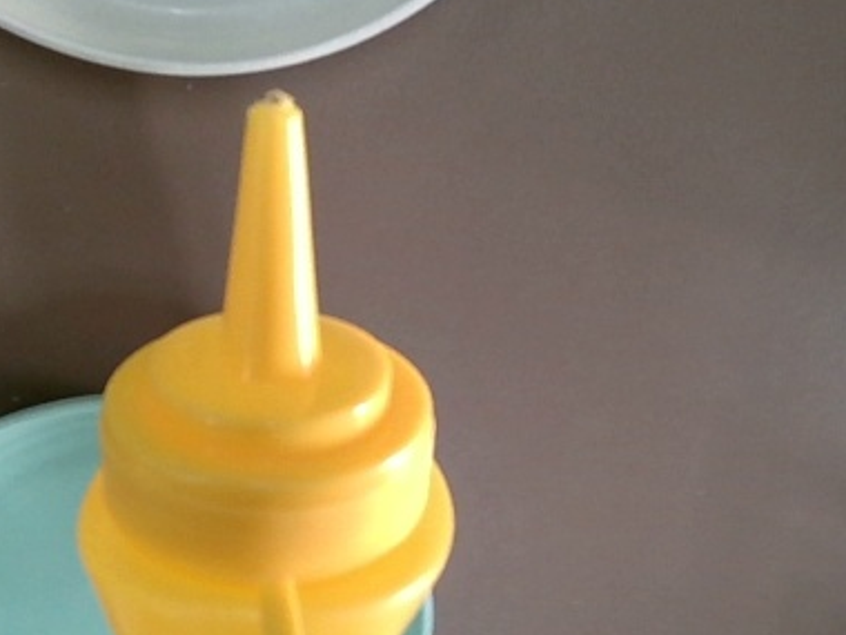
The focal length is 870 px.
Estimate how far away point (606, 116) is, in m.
0.255
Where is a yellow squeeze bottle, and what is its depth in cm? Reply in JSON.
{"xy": [268, 518], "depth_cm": 8.3}
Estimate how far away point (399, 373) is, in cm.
12.6
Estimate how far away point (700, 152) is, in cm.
26.4
